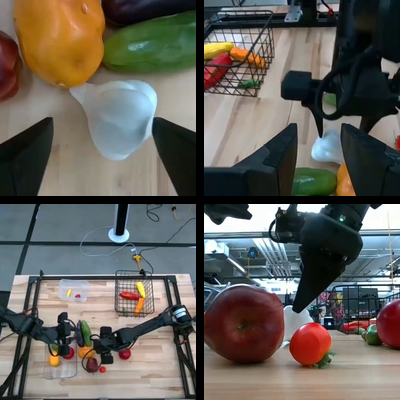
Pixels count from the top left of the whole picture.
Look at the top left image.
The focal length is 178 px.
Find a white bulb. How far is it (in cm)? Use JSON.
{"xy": [119, 117], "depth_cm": 10.8}
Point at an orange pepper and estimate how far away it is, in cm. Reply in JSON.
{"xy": [60, 40], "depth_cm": 10.4}
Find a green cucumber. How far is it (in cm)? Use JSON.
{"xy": [178, 40], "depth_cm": 13.8}
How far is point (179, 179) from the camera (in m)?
0.085
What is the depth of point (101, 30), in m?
0.125
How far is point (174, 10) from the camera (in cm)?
14.9
